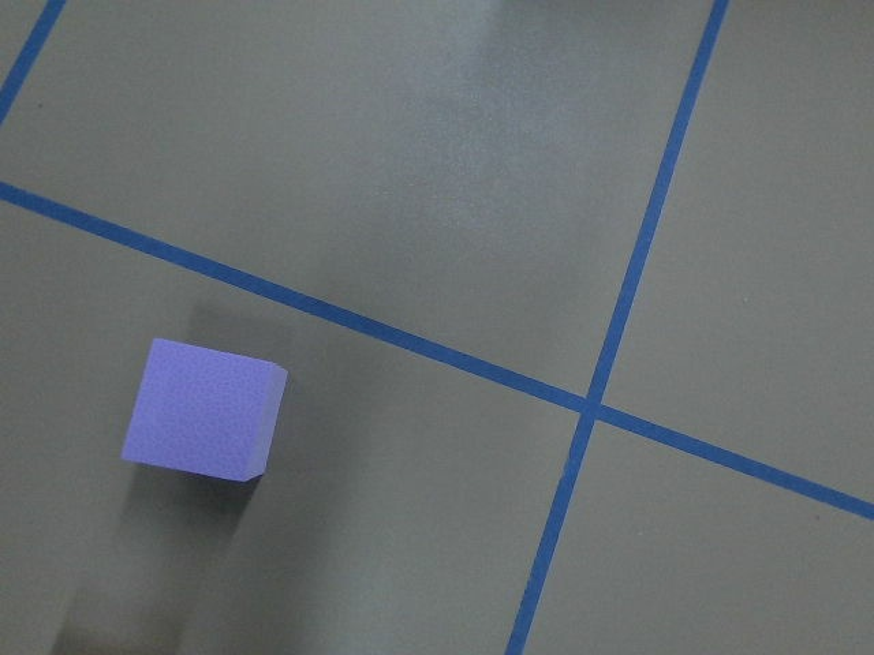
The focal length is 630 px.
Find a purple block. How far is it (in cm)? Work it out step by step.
Location: (208, 403)
Opposite edges: (191, 471), (219, 350)
Apparent size = sqrt((219 - 191)^2 + (471 - 350)^2) = 124 px
Physical size: about 6.0 cm
Distance from the camera = focal length * physical size / apparent size = 630 * 6.0 / 124 = 30.5 cm
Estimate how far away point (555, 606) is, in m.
0.379
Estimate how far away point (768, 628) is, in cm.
39.2
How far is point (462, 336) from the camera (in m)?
0.394
